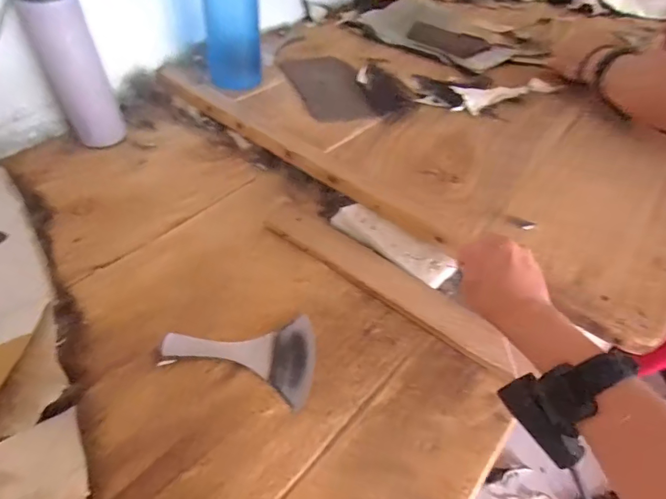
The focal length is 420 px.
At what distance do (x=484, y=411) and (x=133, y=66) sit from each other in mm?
681

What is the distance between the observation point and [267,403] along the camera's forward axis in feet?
1.208

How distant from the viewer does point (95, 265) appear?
467 mm

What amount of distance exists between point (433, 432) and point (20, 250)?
471 millimetres

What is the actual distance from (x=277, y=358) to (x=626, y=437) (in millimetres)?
271

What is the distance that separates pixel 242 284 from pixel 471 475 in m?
0.280

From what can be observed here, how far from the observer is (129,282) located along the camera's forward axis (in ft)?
1.453

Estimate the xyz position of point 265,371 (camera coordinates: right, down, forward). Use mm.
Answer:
(-63, 113, 387)

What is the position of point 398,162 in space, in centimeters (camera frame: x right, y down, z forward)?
(8.9, -11.8, 56.7)

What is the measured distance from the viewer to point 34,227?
1.596 feet

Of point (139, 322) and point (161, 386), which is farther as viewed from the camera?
point (139, 322)

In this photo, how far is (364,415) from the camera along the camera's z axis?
370 millimetres

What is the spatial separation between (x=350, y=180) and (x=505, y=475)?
1.128 meters

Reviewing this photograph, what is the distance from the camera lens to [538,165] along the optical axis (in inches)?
23.20

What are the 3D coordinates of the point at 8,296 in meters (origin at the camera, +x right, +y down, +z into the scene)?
(-0.331, 0.048, 0.426)

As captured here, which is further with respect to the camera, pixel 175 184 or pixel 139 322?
pixel 175 184

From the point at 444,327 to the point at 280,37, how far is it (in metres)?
0.685

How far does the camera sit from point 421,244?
1.589 ft

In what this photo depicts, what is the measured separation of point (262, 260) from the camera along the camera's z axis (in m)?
0.475

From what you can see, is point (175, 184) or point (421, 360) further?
point (175, 184)

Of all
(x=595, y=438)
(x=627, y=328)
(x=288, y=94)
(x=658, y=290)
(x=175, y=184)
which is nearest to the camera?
(x=595, y=438)

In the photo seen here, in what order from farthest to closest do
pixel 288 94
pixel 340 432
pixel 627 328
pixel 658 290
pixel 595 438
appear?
pixel 288 94, pixel 658 290, pixel 627 328, pixel 340 432, pixel 595 438

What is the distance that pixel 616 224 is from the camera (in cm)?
51.1
